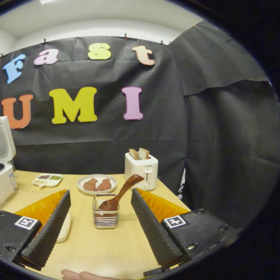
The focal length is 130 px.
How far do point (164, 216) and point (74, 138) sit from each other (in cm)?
92.0

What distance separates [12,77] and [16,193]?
1.11 meters

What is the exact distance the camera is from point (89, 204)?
40.8cm

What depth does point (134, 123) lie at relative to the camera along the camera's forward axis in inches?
37.65

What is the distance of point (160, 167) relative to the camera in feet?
3.40

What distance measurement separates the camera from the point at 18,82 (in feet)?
1.73

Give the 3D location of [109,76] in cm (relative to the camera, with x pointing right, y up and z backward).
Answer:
(-19.8, 56.5, -84.9)

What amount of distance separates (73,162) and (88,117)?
1.375 ft

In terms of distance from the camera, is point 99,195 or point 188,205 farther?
point 188,205

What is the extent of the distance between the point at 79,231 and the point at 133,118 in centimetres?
87.4

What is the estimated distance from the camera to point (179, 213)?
0.09 m

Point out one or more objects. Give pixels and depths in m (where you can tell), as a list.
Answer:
- wire chopstick holder (106, 217)
- plate (96, 184): 0.583 m
- divided dish (47, 179): 0.516 m
- white toaster (141, 171): 0.515 m
- flat clear-lidded container (63, 230)

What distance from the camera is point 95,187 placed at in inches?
21.75

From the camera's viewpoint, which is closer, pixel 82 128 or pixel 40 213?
pixel 40 213

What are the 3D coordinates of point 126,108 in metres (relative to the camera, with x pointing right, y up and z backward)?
(-0.096, 0.270, -0.929)

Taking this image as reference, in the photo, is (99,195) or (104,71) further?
(104,71)

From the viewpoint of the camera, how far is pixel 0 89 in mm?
417

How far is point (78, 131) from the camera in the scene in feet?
2.80
